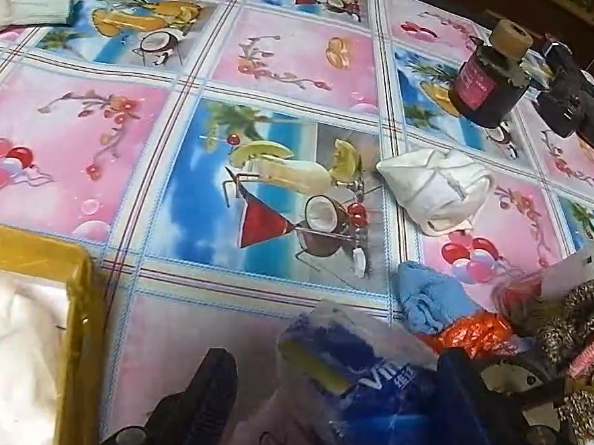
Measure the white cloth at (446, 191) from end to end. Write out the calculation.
True span ≈ 5.5 cm
Edge pixels: (419, 149), (468, 225)
Span in the image = √((468 − 419)² + (225 − 149)²) = 90 px
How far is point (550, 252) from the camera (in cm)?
27.9
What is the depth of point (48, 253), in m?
0.137
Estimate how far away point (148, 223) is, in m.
0.196
